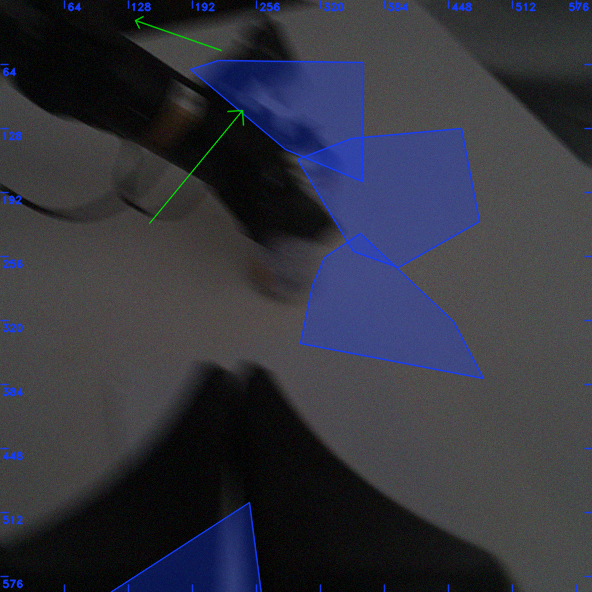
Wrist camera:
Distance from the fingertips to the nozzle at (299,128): 14.5 inches.
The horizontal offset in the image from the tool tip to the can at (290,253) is 2.2 inches to the right.
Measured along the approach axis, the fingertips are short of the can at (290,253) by 14.4 inches.
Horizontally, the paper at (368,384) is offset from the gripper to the right.
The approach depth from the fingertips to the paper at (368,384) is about 12.7 inches.
